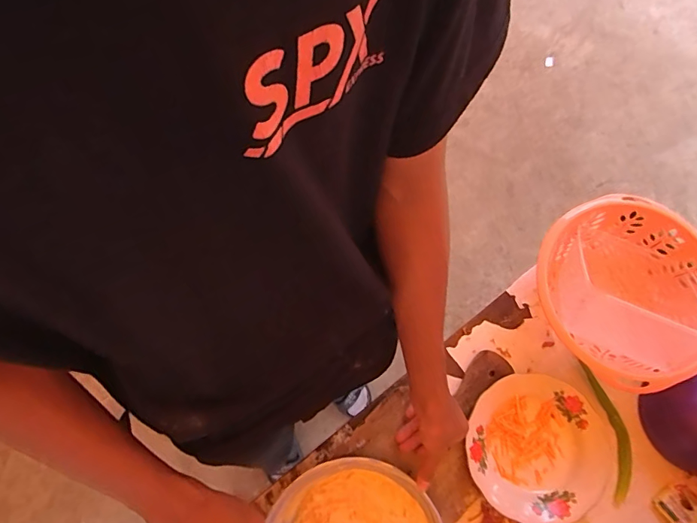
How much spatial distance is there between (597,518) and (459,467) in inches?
7.61

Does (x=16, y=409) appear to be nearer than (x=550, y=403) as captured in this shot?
Yes

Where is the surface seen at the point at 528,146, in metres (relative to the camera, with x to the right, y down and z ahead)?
(0.664, -0.420, 1.615)

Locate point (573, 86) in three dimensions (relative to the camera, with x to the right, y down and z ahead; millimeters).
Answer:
(844, -652, 1641)

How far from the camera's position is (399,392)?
59.7cm

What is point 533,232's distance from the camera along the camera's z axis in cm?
143.3

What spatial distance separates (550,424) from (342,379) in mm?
322

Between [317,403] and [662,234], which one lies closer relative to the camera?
[317,403]

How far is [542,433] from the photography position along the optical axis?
1.900 ft

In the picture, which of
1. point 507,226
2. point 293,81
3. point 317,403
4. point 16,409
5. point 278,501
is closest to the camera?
point 293,81

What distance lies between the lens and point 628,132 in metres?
1.531

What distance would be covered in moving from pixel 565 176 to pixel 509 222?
250 mm

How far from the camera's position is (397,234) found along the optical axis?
1.233ft

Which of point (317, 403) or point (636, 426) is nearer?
point (317, 403)

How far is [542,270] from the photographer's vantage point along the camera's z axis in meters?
0.576

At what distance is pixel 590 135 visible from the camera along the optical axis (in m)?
1.551

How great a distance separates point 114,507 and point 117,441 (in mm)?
1023

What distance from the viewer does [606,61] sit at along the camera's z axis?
1612 millimetres

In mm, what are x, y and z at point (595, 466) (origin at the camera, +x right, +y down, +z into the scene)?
(328, 271, 566)

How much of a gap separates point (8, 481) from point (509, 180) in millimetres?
1769

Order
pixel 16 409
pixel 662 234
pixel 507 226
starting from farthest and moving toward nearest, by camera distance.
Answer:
1. pixel 507 226
2. pixel 662 234
3. pixel 16 409

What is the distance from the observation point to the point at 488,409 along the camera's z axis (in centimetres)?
57.8

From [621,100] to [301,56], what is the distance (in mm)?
1806
